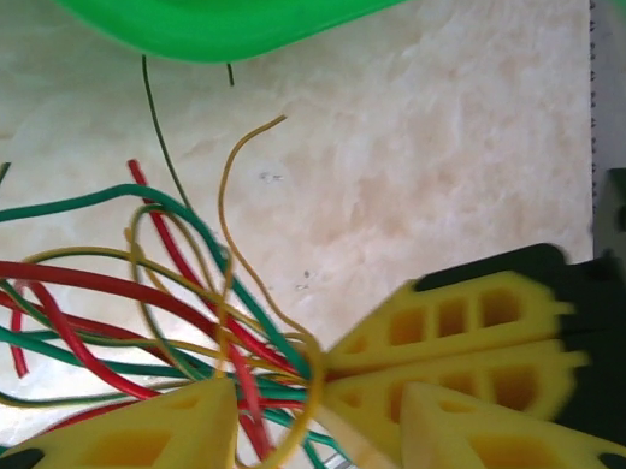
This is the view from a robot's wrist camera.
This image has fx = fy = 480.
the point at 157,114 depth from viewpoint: 24.6 cm
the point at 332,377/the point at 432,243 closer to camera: the point at 332,377
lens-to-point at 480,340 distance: 10.7 cm
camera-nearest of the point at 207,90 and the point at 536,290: the point at 536,290
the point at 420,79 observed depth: 36.2 cm
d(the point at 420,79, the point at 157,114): 20.9 cm
